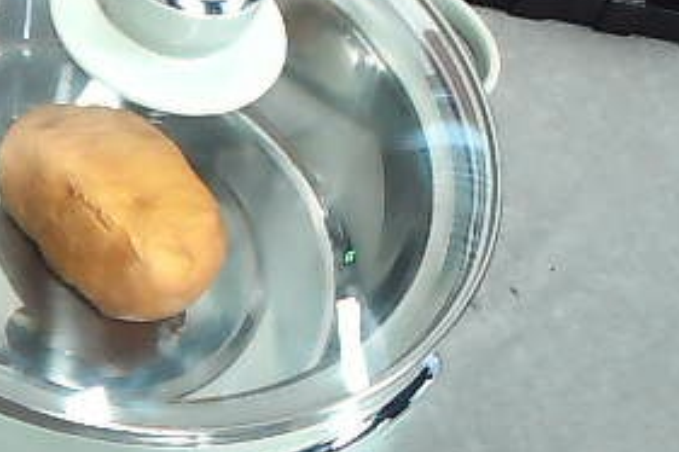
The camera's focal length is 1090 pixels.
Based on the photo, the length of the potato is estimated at 9 cm.
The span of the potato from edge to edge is 6 cm.
